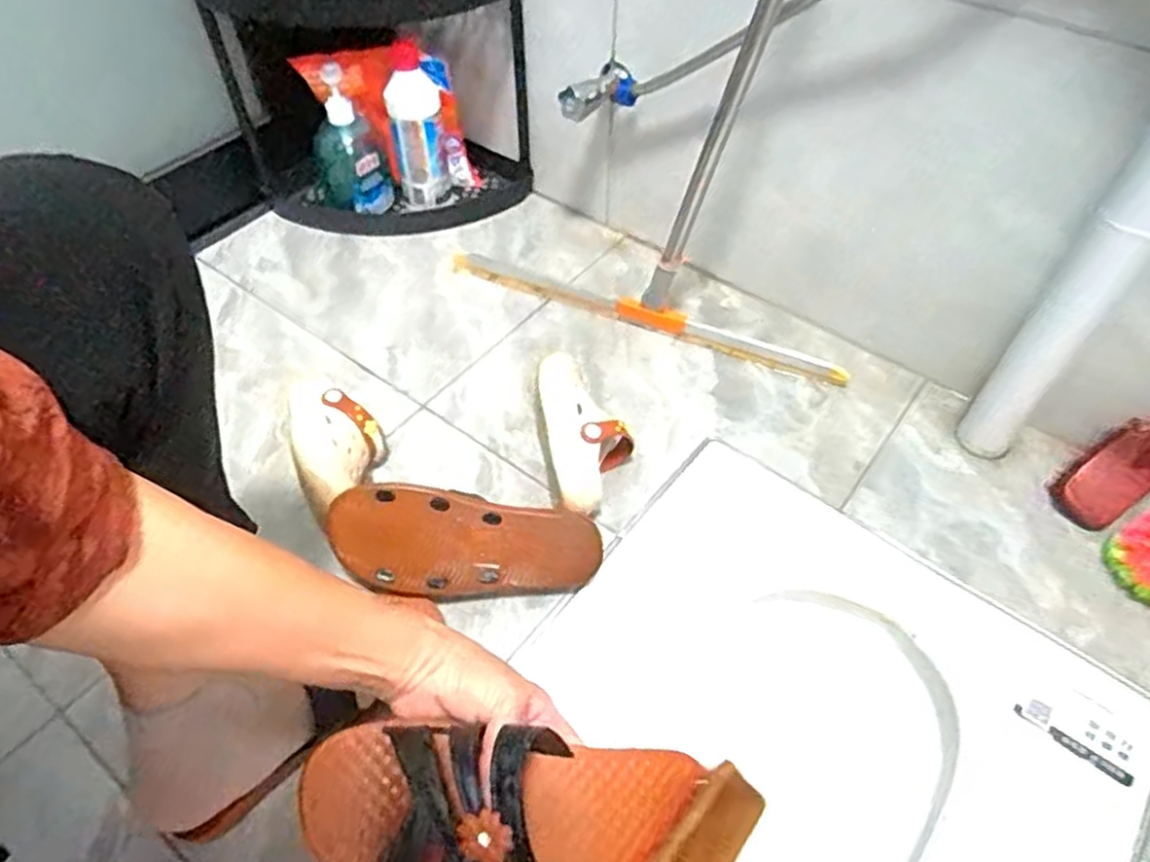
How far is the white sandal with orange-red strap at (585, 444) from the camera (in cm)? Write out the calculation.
Opposite edges: (552, 352), (596, 516)
Actual size ≈ 16.0 cm
Size in the image = sqrt((596 - 552)^2 + (516 - 352)^2) = 170 px
Focal length ≈ 750 px
Depth = focal length * actual size / size in the image = 750 * 16.0 / 170 = 70.6 cm
